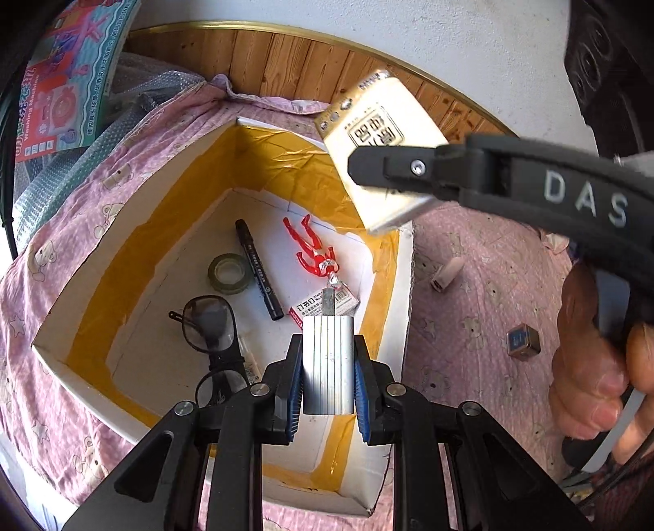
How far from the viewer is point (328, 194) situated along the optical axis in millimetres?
306

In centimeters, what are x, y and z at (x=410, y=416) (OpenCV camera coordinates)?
(2.5, 4.2, 6.5)

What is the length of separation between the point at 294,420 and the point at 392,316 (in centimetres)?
12.4

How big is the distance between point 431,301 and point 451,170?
30.8 centimetres

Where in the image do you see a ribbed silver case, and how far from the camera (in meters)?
(328, 360), 0.097 meters

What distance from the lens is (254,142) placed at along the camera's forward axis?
0.264 metres

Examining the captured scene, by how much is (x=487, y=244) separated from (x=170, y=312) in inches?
23.74

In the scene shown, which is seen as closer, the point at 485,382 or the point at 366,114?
the point at 366,114

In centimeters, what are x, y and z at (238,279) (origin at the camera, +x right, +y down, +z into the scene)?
(-9.6, 0.3, 26.3)

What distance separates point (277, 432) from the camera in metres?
0.066

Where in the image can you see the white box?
(94, 286)

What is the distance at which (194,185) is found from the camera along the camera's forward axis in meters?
0.232

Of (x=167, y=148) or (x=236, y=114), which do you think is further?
(x=236, y=114)

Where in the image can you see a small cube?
[523,341]

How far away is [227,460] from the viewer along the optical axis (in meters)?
0.047

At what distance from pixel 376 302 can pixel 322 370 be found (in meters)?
0.148

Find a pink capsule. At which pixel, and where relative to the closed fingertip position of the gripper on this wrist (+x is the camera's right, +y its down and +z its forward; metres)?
(446, 273), offset (0.178, -0.040, 0.211)

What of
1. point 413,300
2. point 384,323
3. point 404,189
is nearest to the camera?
point 404,189

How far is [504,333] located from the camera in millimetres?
361

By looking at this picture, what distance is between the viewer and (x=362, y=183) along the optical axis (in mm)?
104

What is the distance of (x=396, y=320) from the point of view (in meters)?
0.170
